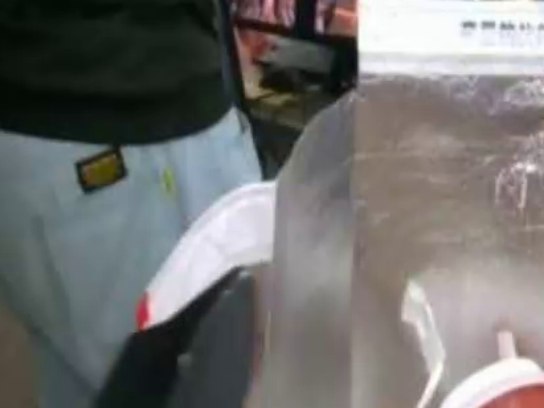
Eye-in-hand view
**Question:** Say the depth of point (178, 109). Use inches. Leave out the unit.
**Answer:** 30

**Question:** What's farther from the viewpoint: point (189, 135) or point (289, 39)?
**Answer:** point (289, 39)

**Question:** How far away does point (256, 58) sit from the point where this was shot? Use inches. Leave out the unit.
**Answer:** 64

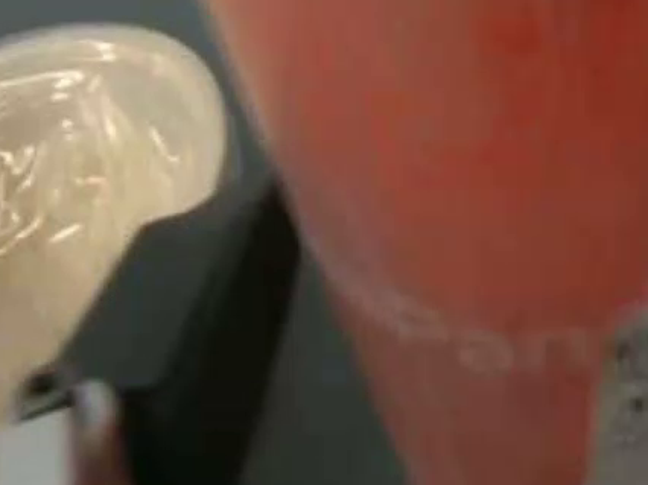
**Question:** Say the depth of point (151, 315). Use inches. Leave out the unit.
**Answer:** 4

**Question:** What's farther from the viewpoint: point (206, 400) or the cup at (543, 263)?
**Answer:** point (206, 400)

**Question:** How far away does point (119, 447) sit from the point where this was shot? Use inches. Leave out the unit.
**Answer:** 3

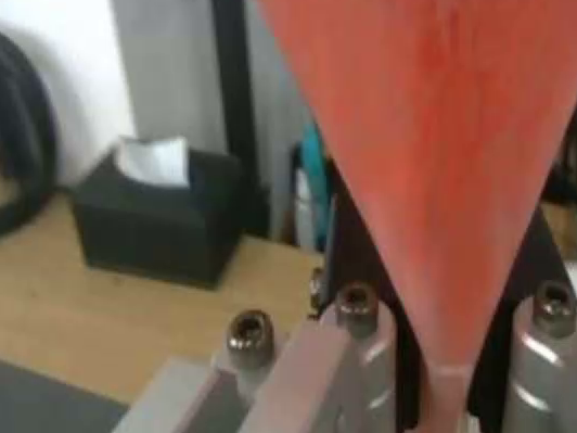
**Question:** Say the depth of point (151, 145). Use inches. Leave out the unit.
**Answer:** 33

**Question:** What's farther from the viewpoint: point (62, 220) or point (165, 166)?
**Answer:** point (62, 220)

**Question:** How far away does point (8, 283) sit from the point where this was shot? Use inches. Leave out the unit.
**Answer:** 34

